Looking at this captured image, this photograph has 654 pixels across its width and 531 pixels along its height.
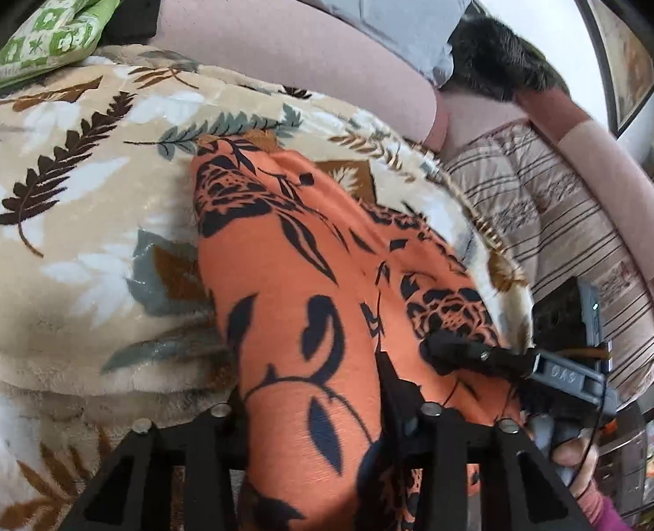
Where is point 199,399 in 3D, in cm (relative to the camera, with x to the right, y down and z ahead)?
(-6.4, 6.5, 11.1)

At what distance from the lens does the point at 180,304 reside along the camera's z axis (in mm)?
138

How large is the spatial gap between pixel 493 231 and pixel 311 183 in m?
0.514

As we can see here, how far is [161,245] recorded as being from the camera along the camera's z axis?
0.498ft

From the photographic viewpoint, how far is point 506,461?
0.152ft

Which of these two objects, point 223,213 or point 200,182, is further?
point 200,182

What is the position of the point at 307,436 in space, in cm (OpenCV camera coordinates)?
(-0.5, 4.5, 6.0)

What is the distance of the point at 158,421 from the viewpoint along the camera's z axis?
3.66 inches

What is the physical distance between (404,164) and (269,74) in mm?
307

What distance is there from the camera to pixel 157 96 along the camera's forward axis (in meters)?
0.226

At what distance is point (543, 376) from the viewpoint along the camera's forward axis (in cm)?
11.0

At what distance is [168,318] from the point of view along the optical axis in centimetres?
13.0

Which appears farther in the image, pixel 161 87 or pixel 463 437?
pixel 161 87

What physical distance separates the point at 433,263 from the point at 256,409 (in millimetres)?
167

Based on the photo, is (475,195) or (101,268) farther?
(475,195)

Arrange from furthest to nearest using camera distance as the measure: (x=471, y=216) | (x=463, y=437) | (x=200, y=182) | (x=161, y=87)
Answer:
(x=471, y=216) → (x=161, y=87) → (x=200, y=182) → (x=463, y=437)

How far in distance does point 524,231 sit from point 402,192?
0.358 meters

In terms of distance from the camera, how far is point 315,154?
1.043 ft

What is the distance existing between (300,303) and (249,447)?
4.8 cm

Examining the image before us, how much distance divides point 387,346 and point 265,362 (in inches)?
3.12

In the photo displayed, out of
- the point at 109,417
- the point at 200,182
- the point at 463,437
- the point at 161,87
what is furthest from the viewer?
the point at 161,87

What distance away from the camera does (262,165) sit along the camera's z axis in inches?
6.79

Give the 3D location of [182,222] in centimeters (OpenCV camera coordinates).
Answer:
(-10.2, -3.2, 17.0)
